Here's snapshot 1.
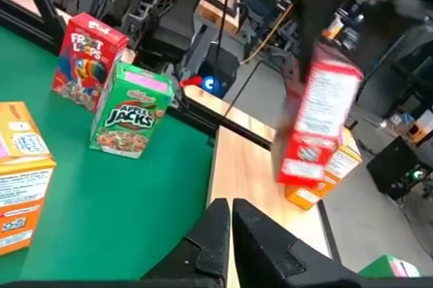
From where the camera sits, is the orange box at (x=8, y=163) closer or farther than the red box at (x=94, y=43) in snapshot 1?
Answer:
closer
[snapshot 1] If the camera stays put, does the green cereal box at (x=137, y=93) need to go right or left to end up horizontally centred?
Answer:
right
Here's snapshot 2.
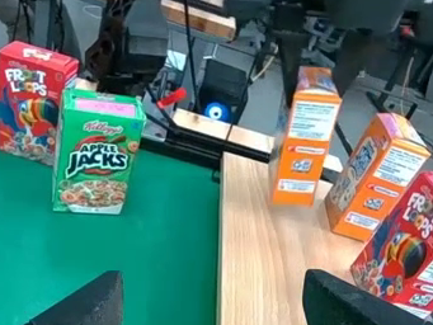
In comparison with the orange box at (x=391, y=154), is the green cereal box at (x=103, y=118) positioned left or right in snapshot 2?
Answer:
left
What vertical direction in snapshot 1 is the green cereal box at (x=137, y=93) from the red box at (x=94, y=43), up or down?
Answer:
down
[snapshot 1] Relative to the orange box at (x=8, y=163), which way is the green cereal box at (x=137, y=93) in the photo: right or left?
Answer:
right
